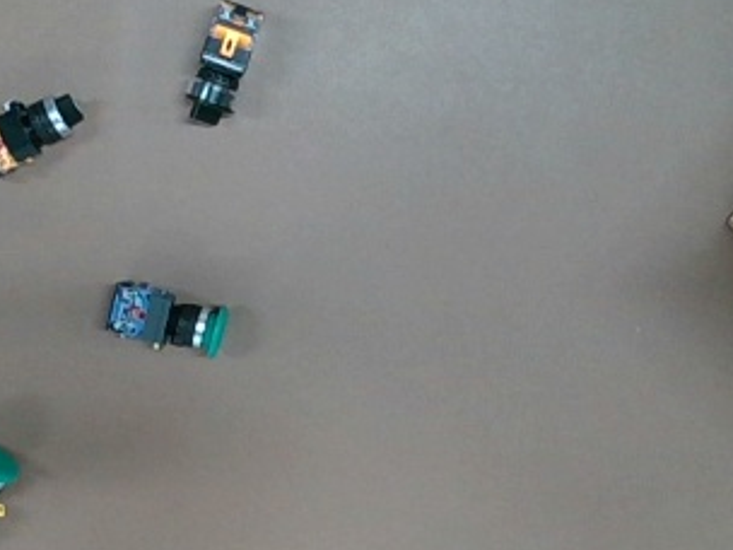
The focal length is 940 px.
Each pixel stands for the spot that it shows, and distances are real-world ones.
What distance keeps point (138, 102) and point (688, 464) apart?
469 mm

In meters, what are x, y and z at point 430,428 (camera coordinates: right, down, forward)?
(0.045, 0.111, 0.680)

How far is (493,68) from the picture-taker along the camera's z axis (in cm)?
64.6

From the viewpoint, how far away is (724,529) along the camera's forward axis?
71.5 centimetres

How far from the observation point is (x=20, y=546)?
660mm

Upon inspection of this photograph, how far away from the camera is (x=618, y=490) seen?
0.702m

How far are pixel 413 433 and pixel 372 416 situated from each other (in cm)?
3.2

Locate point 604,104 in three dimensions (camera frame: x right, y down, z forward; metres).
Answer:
(0.156, -0.112, 0.658)

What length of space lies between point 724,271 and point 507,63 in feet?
0.689

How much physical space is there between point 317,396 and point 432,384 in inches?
3.26

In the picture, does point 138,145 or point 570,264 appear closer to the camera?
point 138,145

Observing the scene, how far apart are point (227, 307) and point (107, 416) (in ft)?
0.390

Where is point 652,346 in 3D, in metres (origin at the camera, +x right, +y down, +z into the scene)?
(0.199, 0.051, 0.688)

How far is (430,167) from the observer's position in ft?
2.137

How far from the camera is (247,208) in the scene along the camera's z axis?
64.2 centimetres

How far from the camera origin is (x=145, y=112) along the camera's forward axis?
0.624 meters

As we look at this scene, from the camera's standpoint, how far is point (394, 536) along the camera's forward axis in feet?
2.262

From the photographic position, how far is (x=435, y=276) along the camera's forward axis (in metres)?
0.663

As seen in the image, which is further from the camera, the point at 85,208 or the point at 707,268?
the point at 707,268

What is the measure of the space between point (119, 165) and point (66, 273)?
0.085 metres
